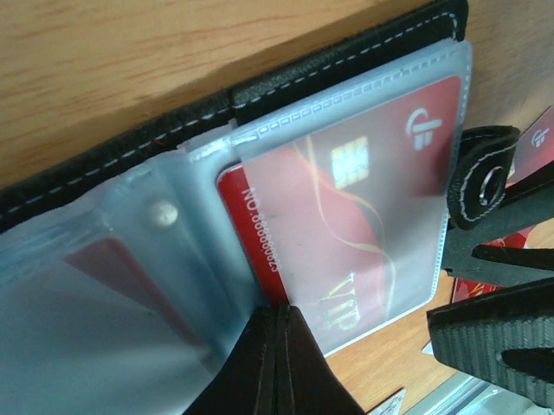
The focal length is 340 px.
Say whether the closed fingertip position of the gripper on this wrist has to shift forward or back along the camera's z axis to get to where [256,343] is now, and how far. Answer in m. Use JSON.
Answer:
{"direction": "back", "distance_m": 0.025}

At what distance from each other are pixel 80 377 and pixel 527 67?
0.477ft

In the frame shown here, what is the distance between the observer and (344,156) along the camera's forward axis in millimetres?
68

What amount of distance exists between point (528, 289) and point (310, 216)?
49 millimetres

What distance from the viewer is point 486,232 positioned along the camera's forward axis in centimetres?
10.5

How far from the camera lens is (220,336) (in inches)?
3.36

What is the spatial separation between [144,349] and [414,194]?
0.07m

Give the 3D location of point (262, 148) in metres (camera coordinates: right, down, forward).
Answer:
(-0.002, -0.010, 0.060)

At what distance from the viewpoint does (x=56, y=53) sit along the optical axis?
4.6 centimetres

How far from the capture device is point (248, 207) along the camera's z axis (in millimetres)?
66

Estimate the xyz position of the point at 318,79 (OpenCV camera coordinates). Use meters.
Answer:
(0.008, -0.023, 0.063)

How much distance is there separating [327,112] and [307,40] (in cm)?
1.4

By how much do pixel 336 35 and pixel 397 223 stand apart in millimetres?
49

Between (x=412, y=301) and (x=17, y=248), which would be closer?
(x=17, y=248)

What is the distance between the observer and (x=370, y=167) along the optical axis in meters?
0.07

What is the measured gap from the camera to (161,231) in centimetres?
6.2

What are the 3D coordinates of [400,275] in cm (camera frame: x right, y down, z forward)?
(3.9, 2.2, 10.5)

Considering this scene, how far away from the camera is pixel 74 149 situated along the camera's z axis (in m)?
0.05

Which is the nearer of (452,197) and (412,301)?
(452,197)

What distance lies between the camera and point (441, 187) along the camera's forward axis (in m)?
0.09

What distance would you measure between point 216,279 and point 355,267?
39 millimetres

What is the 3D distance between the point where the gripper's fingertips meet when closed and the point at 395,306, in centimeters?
4.6

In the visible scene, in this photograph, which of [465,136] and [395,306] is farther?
[395,306]

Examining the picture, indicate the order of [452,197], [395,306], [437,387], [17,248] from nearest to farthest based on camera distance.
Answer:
[17,248]
[452,197]
[395,306]
[437,387]

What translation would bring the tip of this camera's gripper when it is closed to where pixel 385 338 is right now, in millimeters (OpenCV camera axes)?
(52, 29, 63)

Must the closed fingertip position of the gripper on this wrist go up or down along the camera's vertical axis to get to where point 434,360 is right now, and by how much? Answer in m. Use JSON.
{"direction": "down", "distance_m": 0.068}

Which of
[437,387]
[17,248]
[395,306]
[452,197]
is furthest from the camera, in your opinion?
[437,387]
